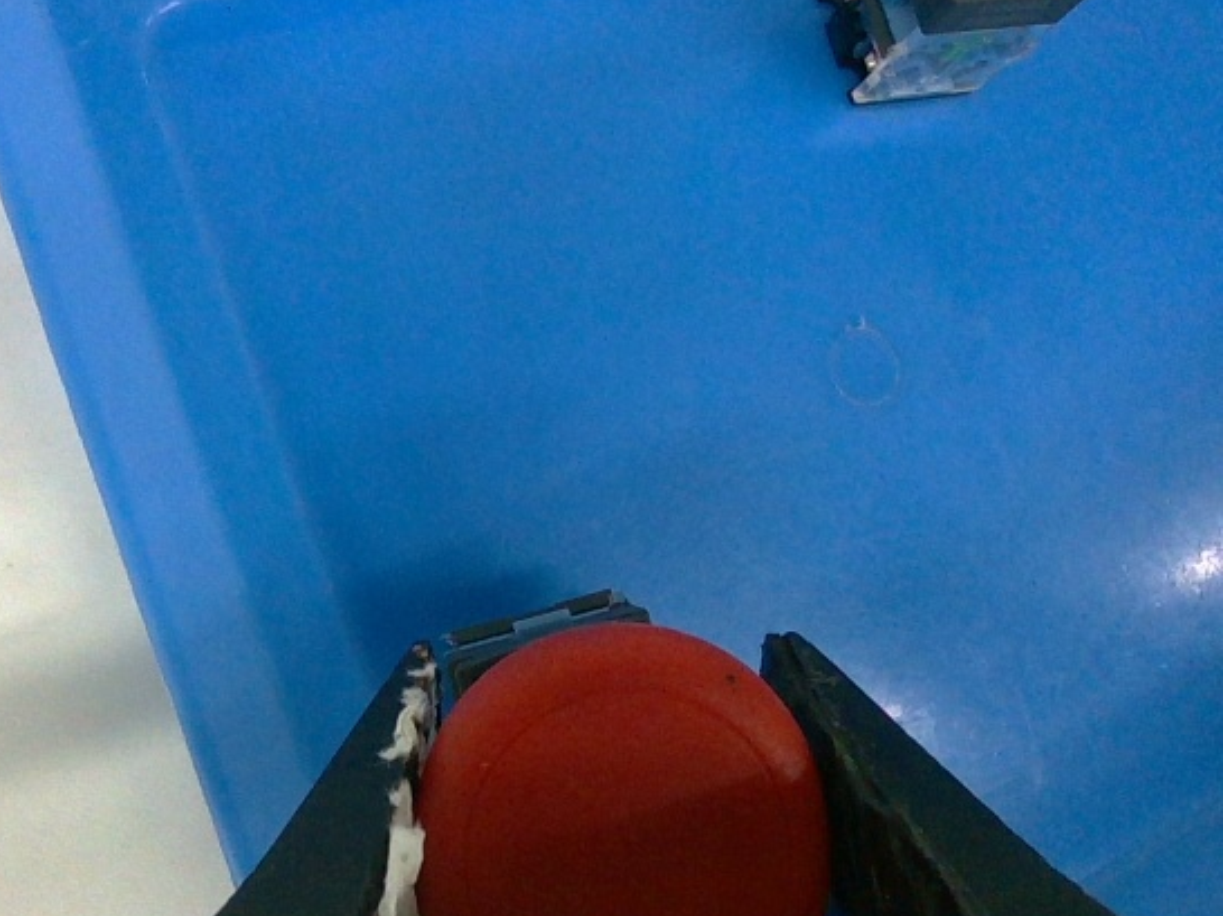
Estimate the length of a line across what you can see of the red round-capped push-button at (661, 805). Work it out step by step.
Real span ~ 3.5 cm
Endpoints: (419, 805), (823, 805)
Span in pixels = 823 - 419 = 404 px
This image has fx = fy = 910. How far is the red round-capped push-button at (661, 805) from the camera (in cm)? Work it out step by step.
Distance from the camera = focal length * real span / span in pixels = 910 * 3.5 / 404 = 7.9 cm
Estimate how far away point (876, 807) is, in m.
0.076
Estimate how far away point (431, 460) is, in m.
0.157
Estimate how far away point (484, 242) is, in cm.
16.6
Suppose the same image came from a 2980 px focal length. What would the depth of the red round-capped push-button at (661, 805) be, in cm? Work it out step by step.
Distance from the camera = focal length * real span / span in pixels = 2980 * 3.5 / 404 = 25.8 cm
